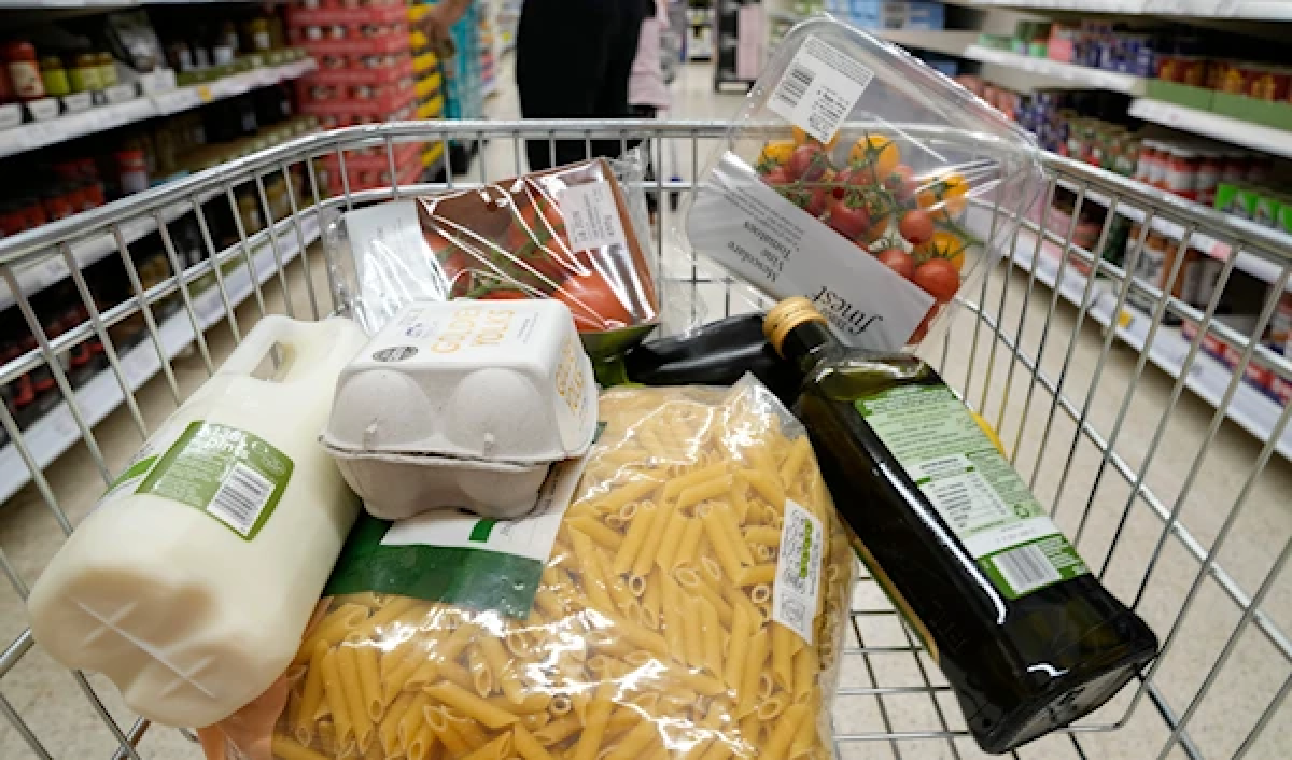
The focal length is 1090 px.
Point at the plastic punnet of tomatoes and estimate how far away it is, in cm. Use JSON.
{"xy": [862, 186], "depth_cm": 50.9}
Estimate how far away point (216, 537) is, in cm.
32.5
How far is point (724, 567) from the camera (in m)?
0.380
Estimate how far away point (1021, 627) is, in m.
0.374
